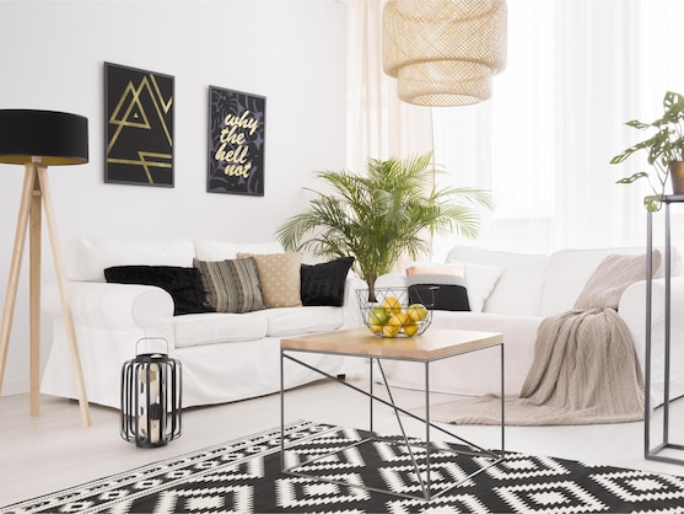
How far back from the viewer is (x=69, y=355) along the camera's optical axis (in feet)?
13.4

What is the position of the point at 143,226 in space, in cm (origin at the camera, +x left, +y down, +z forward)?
(131, -20, 516)

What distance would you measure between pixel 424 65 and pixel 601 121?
8.15ft

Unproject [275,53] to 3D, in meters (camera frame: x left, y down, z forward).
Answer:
(0.52, -1.59, 6.11)

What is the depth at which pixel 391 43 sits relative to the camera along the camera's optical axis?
3.89 meters

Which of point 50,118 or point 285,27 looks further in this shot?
point 285,27

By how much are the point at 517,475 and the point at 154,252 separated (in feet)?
8.41

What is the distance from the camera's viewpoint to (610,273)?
14.0 ft

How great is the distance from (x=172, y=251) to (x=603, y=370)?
8.10 feet

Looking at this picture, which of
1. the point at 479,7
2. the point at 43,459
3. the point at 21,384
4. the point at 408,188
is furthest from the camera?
the point at 408,188

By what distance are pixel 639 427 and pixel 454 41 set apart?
1.95m

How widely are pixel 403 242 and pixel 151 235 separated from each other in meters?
1.80

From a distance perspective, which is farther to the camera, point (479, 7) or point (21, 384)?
point (21, 384)

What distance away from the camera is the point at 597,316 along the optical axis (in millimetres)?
3899

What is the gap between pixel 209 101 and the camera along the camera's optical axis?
18.3 feet

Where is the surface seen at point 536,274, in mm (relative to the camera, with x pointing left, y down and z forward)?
(-1228, 113, 4939)

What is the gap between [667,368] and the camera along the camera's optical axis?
305cm

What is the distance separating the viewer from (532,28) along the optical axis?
6088 mm

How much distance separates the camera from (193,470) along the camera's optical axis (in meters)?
2.82

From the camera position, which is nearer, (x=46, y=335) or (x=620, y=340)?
(x=620, y=340)

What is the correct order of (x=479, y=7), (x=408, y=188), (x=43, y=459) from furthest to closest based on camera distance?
(x=408, y=188) > (x=479, y=7) > (x=43, y=459)

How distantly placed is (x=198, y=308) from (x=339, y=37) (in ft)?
11.0

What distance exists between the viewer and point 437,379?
435 cm
